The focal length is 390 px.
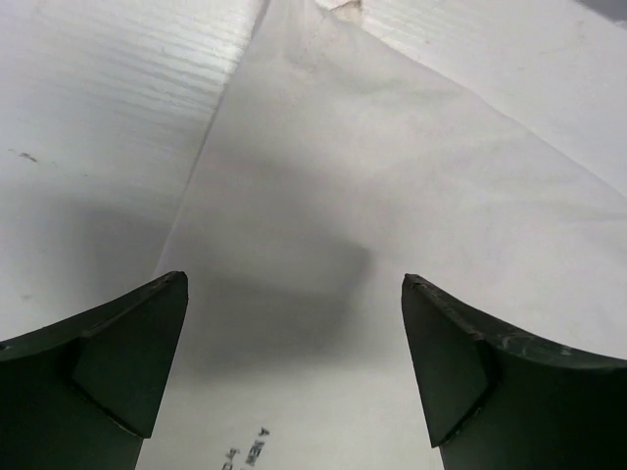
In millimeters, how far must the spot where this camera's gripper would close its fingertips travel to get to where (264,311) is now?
35

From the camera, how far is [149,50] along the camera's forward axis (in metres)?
0.139

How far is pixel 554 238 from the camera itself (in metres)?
0.192

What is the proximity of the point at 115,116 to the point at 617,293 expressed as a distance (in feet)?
0.863

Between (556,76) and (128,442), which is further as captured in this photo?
(556,76)

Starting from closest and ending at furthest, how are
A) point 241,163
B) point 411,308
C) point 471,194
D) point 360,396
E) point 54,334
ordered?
1. point 54,334
2. point 411,308
3. point 241,163
4. point 471,194
5. point 360,396

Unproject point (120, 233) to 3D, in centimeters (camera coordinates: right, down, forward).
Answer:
(-7.5, -0.2, 15.6)

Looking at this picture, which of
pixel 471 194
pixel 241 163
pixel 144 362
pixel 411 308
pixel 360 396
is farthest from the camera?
pixel 360 396

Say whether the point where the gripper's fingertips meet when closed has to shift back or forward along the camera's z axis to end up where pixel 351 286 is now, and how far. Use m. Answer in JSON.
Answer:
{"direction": "forward", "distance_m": 0.031}

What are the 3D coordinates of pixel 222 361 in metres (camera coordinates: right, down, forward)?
(-0.039, 0.058, 0.181)

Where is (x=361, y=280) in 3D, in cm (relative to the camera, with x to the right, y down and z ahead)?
(2.6, 2.0, 18.0)

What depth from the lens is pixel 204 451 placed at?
0.635 feet

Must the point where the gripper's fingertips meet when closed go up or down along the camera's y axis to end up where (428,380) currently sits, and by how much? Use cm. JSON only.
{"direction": "down", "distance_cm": 2.6}

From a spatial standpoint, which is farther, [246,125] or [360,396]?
[360,396]

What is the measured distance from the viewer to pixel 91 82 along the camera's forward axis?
0.138 metres

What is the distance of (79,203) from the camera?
150 millimetres

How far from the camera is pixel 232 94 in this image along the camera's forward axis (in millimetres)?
148

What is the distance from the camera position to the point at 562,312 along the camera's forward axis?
20.7cm

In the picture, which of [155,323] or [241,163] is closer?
[155,323]

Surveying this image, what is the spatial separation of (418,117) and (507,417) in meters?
0.126

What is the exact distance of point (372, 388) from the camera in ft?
0.655

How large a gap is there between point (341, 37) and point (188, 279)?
117 millimetres

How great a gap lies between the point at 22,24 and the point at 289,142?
100 millimetres

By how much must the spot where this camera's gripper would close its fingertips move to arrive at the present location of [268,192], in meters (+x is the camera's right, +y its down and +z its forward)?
(-0.010, -0.036, 0.012)

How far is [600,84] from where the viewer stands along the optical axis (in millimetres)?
172

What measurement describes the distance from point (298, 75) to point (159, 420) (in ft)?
0.556

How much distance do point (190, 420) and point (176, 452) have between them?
0.020 m
